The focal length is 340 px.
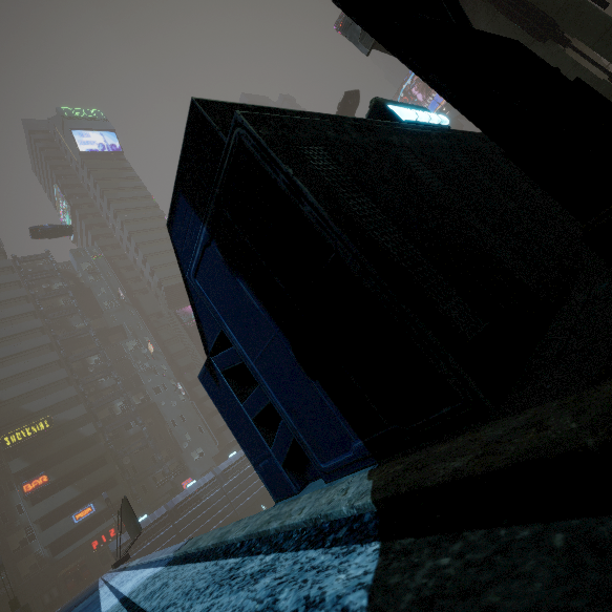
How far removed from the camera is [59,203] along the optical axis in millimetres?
73855

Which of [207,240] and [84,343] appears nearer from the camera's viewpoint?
[207,240]

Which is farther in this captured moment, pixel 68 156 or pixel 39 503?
pixel 68 156

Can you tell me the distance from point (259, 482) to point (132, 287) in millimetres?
43930

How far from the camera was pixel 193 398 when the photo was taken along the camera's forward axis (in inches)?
2219

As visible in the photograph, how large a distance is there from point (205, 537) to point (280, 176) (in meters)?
3.58

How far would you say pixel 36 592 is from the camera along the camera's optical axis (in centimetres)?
3508

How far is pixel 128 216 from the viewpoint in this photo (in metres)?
65.1

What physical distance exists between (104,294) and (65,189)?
2900cm

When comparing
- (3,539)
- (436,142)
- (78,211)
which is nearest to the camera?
(436,142)

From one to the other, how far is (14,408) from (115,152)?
56529mm

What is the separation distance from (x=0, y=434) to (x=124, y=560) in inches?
1454

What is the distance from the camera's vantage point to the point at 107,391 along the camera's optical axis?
5050 centimetres

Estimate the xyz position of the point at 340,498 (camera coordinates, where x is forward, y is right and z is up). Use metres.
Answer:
(1.42, 0.15, -0.82)

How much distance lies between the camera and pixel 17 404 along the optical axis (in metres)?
41.6

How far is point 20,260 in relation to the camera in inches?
2093

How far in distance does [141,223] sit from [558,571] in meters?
75.1

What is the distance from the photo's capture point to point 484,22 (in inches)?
567

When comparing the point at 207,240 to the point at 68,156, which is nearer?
the point at 207,240

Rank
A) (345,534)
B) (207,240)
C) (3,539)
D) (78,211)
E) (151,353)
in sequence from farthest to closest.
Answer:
(78,211), (151,353), (3,539), (207,240), (345,534)

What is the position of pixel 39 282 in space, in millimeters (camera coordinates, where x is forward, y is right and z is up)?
(54400, -44068, 3785)

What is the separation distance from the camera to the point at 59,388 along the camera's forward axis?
4467 centimetres

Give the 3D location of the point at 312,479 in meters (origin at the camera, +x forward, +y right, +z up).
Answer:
(2.28, 0.04, -1.19)
